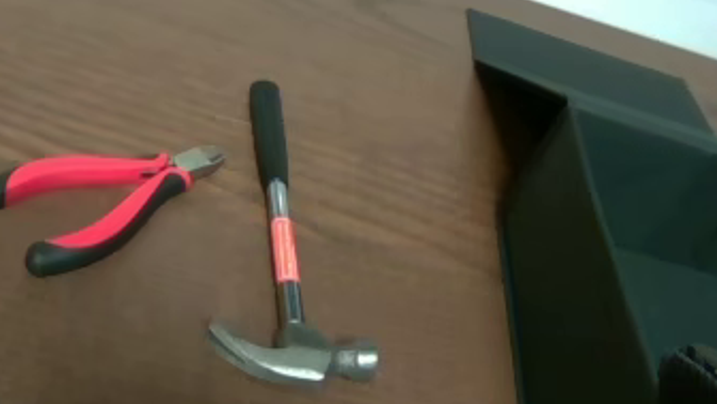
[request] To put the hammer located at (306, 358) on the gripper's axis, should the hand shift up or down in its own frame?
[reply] down
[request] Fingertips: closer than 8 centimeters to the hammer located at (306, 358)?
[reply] no
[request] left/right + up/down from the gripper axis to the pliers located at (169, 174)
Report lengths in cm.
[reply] 7.0 centimeters left, 8.3 centimeters down
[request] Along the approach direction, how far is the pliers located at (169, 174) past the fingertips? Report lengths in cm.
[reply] 20.5 centimeters
